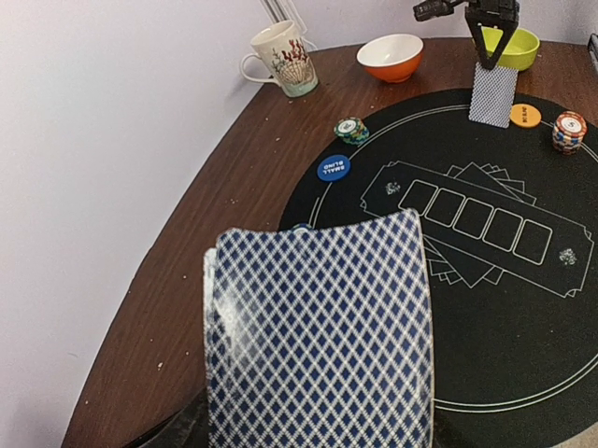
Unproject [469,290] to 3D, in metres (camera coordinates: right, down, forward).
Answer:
(0.155, 0.055, 0.273)

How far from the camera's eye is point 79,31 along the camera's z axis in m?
0.35

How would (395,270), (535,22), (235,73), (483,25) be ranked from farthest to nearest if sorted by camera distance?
(235,73)
(535,22)
(483,25)
(395,270)

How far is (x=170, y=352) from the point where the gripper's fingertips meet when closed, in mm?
367

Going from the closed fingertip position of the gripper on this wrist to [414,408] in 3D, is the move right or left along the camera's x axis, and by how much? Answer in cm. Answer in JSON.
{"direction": "right", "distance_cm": 2.3}

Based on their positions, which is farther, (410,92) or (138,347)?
(410,92)

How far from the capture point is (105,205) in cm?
45.8

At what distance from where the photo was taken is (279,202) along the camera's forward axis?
446mm

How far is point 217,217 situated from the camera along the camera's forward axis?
491 mm

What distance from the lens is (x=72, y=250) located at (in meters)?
0.42

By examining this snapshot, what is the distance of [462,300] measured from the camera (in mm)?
271

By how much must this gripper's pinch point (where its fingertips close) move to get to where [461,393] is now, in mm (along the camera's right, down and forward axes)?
(132, 87, 134)

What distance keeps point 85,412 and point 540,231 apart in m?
0.71

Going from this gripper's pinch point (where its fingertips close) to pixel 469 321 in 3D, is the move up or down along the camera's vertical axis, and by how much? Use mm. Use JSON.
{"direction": "down", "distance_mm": 29}

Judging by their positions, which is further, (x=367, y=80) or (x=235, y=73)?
(x=235, y=73)

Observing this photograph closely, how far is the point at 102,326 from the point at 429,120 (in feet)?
2.11

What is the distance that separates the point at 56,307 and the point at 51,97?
0.34m

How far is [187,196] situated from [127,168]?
0.13 meters

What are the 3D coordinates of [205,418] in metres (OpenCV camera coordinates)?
(-0.027, 0.048, 0.068)

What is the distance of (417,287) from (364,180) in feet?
1.11

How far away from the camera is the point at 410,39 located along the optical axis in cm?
46.2

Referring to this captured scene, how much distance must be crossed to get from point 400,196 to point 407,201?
0.01 meters

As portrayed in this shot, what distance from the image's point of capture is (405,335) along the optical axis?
0.228 feet

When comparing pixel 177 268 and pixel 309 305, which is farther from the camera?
pixel 177 268

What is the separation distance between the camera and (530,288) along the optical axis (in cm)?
24.5

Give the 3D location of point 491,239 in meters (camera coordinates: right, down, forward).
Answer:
(0.190, 0.006, 0.287)

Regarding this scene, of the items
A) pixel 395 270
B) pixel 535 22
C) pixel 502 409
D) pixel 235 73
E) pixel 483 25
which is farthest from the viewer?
pixel 235 73
